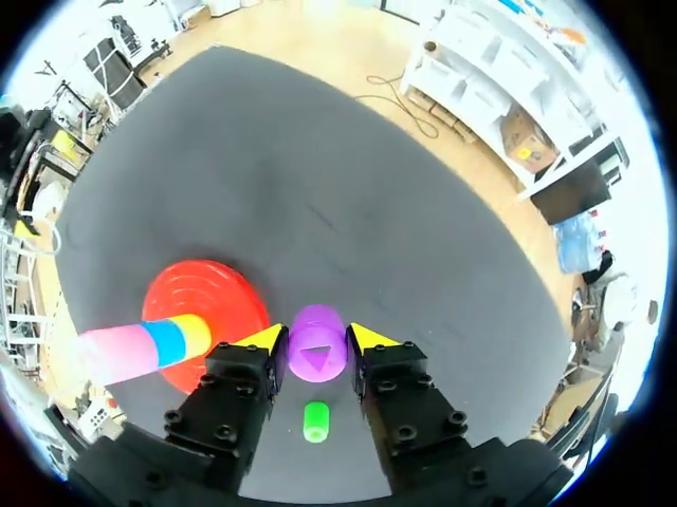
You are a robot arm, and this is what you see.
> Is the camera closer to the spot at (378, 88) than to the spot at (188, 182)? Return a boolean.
False
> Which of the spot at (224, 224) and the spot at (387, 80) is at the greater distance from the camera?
spot at (387, 80)
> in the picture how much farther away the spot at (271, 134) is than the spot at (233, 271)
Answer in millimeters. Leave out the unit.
39
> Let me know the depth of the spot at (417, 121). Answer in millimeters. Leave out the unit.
1154
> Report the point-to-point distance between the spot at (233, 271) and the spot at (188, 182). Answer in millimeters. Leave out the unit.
147
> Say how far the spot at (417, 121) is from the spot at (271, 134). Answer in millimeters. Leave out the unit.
1262
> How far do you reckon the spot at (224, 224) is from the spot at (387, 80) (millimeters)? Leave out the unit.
1622
